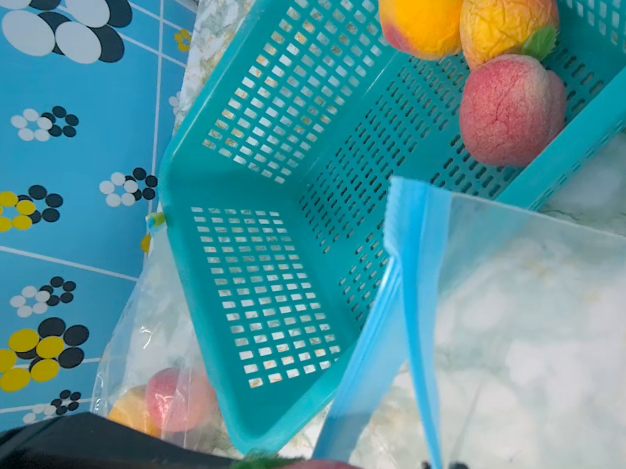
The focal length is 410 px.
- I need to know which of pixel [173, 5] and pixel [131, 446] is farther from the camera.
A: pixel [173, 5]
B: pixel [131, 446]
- A: pixel [173, 5]
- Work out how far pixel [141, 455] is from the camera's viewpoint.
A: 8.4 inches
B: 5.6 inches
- B: 5.6 inches
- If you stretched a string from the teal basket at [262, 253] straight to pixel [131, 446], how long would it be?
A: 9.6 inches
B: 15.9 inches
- A: 9.6 inches
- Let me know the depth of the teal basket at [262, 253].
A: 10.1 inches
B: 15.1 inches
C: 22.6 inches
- B: 15.1 inches
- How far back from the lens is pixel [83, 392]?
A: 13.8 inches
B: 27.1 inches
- B: 27.1 inches
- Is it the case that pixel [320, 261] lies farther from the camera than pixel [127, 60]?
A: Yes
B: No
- B: No
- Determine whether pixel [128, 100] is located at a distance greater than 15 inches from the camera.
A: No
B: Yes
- B: Yes
